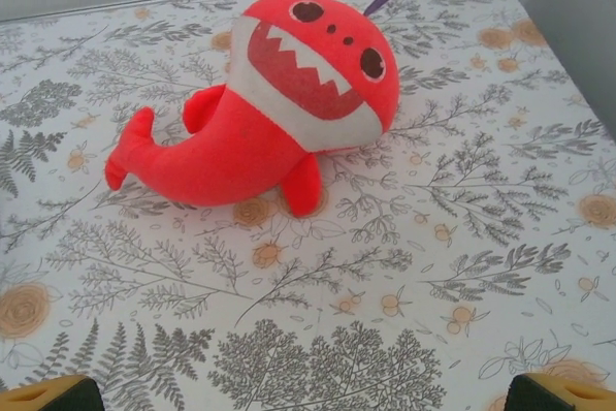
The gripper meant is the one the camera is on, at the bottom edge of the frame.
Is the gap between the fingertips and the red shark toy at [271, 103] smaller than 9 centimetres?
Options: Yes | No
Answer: No
